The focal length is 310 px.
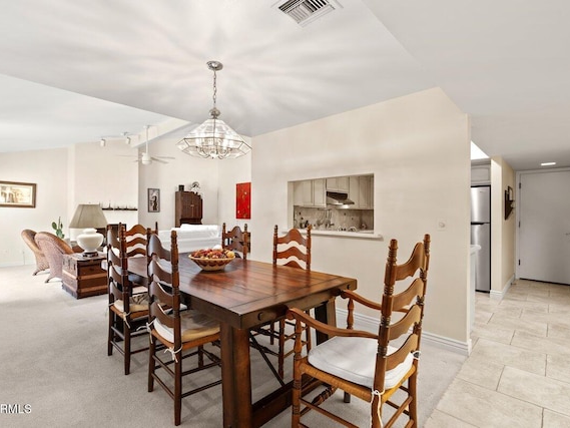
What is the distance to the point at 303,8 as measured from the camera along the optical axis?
5.58ft

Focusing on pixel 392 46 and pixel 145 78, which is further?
pixel 145 78

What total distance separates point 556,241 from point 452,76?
517 cm

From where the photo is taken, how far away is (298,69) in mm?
2475

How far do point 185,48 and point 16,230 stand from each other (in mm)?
7426

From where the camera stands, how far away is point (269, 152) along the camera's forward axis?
14.4ft

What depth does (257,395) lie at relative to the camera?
208 cm

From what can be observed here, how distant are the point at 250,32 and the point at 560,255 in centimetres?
636

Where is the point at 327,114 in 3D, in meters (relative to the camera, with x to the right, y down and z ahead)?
(0.49, -1.16, 3.57)

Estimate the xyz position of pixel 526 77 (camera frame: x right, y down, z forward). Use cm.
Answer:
(157, -89, 201)

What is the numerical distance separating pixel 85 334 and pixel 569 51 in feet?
14.3

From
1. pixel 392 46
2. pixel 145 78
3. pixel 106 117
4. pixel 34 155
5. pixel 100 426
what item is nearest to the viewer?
pixel 100 426

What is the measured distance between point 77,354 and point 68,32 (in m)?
2.52

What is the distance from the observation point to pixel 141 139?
7.42m

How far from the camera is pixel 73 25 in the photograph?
1.86 meters

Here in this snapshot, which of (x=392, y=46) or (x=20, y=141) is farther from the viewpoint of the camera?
(x=20, y=141)

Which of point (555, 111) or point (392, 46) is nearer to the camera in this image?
point (392, 46)

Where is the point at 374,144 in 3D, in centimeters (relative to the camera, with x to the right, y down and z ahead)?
(95, -74, 328)

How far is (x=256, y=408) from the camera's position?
1746 millimetres

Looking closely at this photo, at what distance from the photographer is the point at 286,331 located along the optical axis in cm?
315

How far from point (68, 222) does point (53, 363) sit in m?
6.20

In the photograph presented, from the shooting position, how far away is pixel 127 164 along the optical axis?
792cm

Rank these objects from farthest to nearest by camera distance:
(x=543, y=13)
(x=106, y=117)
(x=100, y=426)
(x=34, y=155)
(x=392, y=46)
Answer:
(x=34, y=155)
(x=106, y=117)
(x=392, y=46)
(x=100, y=426)
(x=543, y=13)
